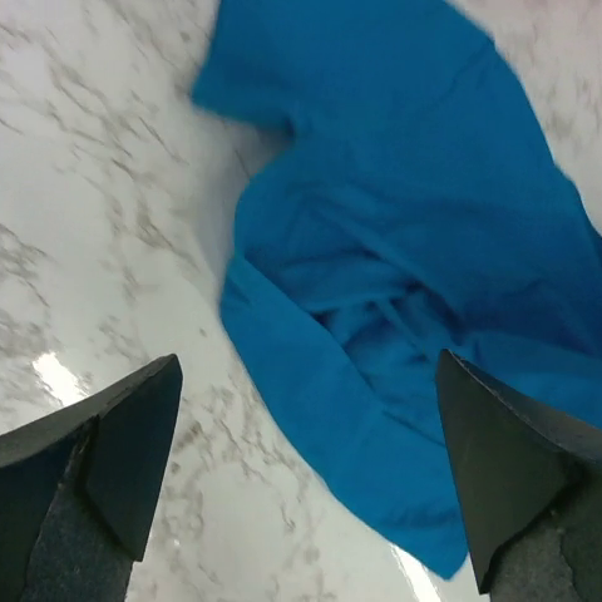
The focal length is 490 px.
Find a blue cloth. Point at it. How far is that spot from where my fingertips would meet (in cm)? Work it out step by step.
Where the fingertips would meet: pixel (306, 364), depth ≈ 14.9 cm
Blue cloth: pixel (418, 226), depth ≈ 35.2 cm
Ahead = object depth - fingertip depth = 35.2 - 14.9 = 20.3 cm
Right of the fingertips ≈ 7.8 cm
Down from the fingertips ≈ -7.3 cm
Total distance = sqrt(ahead^2 + right^2 + down^2) = sqrt(20.3^2 + 7.8^2 + (-7.3)^2) = 22.9 cm
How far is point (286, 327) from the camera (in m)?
0.312
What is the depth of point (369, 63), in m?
0.336
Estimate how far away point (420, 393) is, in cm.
36.0
